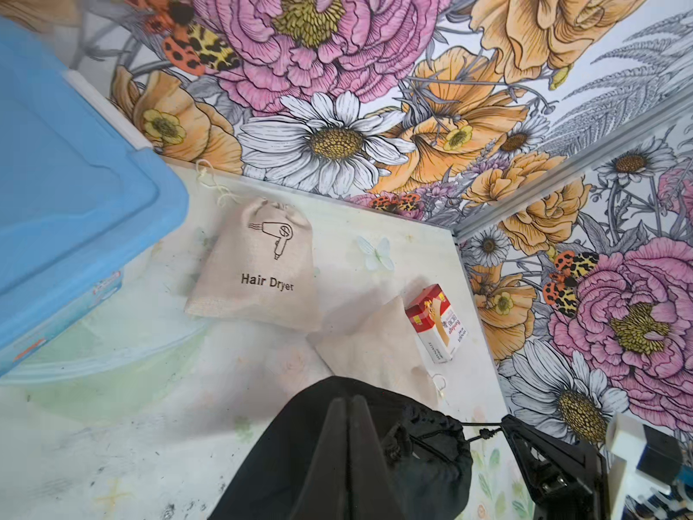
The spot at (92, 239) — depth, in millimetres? 242 millimetres
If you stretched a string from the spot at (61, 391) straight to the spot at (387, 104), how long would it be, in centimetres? 57.0 centimetres
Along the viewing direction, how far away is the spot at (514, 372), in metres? 0.820 metres
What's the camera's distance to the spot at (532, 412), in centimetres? 77.7 centimetres
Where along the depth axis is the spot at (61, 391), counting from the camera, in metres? 0.325 metres
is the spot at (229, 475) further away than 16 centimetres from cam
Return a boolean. True
